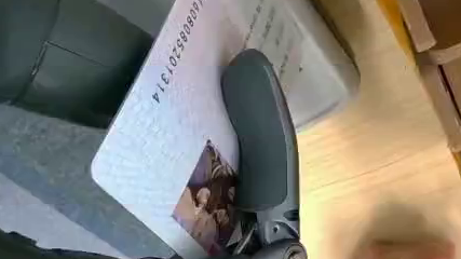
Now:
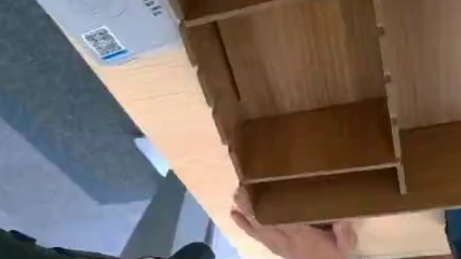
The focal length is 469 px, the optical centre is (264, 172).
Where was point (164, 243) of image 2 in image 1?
out of view
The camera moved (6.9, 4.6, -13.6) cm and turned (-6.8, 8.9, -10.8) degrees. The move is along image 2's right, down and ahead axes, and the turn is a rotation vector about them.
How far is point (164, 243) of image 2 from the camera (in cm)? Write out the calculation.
In image 1: out of view, so can't triangulate
Depth: about 141.8 cm
